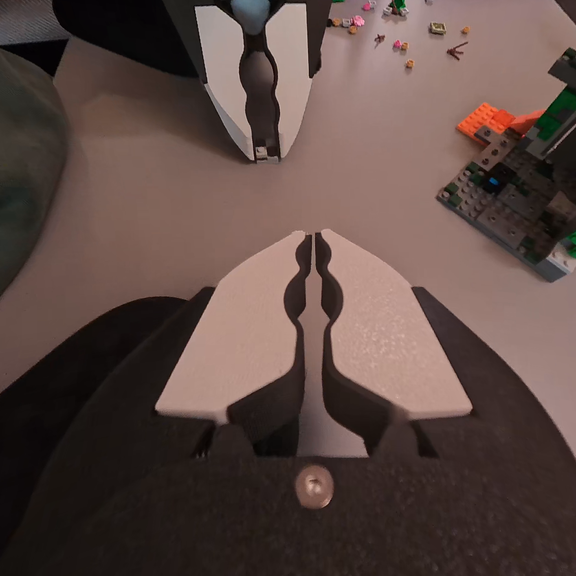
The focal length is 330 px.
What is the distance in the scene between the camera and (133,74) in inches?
10.79

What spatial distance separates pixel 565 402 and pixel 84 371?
9.90 inches

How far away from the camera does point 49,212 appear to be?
0.718ft

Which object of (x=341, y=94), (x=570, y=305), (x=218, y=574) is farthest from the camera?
(x=341, y=94)

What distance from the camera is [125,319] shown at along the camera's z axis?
6.89 inches

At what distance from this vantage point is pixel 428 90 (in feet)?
0.929

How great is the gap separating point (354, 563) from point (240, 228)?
0.635 ft

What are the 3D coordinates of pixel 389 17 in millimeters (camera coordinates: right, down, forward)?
(115, -307, 330)

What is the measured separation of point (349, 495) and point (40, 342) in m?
0.194

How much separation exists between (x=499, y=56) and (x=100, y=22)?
39.1cm

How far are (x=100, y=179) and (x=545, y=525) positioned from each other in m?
0.270

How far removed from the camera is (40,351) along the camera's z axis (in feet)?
0.611

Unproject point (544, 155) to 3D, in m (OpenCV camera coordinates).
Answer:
(0.209, -0.109, 0.239)

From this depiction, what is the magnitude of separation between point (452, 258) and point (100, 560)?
8.76 inches

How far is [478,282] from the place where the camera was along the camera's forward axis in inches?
8.18

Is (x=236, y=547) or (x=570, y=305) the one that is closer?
(x=236, y=547)

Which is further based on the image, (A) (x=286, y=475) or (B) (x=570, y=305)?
(B) (x=570, y=305)

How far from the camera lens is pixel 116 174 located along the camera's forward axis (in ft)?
0.764

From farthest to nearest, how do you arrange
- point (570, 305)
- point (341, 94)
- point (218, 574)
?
point (341, 94) → point (570, 305) → point (218, 574)

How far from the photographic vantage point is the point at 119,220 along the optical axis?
0.717 feet

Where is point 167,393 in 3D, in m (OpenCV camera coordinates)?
(-0.024, 0.021, 0.072)

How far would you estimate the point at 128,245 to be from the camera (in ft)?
0.695

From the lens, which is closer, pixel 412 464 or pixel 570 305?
pixel 412 464
